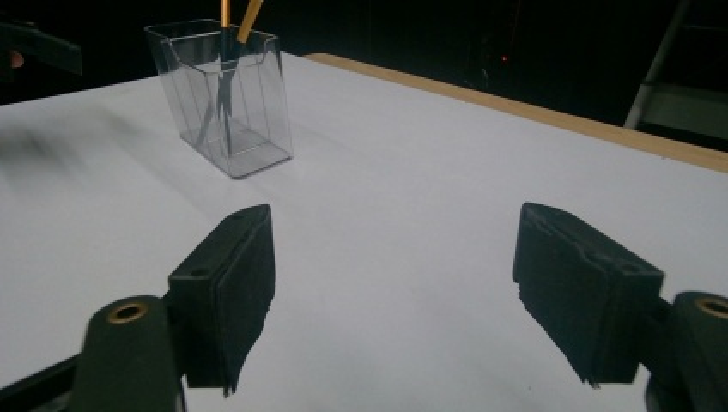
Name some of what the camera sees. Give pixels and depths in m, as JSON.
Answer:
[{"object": "holder", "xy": [222, 95], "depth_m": 0.266}]

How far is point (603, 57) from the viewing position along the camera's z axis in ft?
4.851

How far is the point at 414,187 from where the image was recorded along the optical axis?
0.954 ft

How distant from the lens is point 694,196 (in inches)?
10.78

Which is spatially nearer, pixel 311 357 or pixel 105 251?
pixel 311 357

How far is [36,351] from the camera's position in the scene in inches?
6.99

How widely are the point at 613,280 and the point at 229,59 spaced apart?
343 mm

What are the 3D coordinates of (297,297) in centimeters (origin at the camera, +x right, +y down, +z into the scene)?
(-3.5, 5.0, 20.2)

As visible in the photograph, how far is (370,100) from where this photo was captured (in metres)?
0.453

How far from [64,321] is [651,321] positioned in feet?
0.799

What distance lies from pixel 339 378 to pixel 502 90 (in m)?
2.109

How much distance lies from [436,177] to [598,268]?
239 mm

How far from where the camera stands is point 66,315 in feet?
0.638

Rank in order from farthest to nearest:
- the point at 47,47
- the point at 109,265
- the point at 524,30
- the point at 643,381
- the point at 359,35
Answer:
the point at 524,30 → the point at 359,35 → the point at 47,47 → the point at 109,265 → the point at 643,381

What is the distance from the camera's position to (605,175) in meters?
0.301

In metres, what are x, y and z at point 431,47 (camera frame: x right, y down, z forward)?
(0.284, -0.659, 1.546)

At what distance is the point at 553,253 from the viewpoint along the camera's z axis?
0.266 ft

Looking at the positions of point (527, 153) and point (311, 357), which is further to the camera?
point (527, 153)
